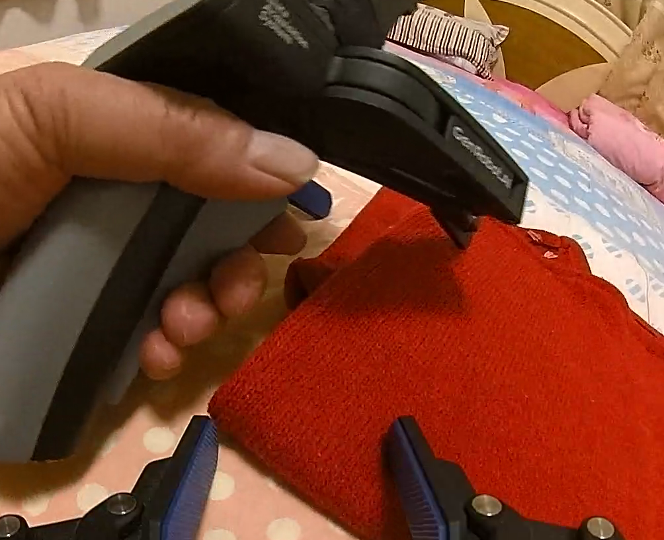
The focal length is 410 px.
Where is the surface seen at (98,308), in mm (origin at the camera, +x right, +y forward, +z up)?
(-54, 83, -8)

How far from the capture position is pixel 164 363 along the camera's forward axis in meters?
0.105

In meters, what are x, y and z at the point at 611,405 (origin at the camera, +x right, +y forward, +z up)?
(0.149, 0.167, -0.065)

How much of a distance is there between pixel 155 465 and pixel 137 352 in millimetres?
33

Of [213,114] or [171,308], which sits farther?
[171,308]

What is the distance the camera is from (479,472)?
12.1cm

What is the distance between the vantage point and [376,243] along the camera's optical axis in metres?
0.181

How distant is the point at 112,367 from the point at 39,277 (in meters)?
0.032

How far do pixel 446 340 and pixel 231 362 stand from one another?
0.084 meters

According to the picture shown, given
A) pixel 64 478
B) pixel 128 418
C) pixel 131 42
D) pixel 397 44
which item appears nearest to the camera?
pixel 131 42

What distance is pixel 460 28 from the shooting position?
127.0cm

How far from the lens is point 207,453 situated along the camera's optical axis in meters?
0.099

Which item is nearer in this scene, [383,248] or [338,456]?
[338,456]

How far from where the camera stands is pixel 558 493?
0.403 ft

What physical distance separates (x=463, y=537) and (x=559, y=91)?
1.737 meters

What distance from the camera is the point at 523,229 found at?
28.7cm

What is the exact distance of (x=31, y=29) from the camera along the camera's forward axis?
1021 mm

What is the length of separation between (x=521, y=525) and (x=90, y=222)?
0.112 metres

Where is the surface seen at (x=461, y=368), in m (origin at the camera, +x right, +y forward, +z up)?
(0.051, 0.150, -0.037)

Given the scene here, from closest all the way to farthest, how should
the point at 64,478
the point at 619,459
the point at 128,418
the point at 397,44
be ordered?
the point at 64,478 → the point at 128,418 → the point at 619,459 → the point at 397,44

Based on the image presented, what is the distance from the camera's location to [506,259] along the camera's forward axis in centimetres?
22.1

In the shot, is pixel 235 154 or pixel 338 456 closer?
pixel 235 154

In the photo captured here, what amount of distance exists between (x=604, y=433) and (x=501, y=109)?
802 millimetres
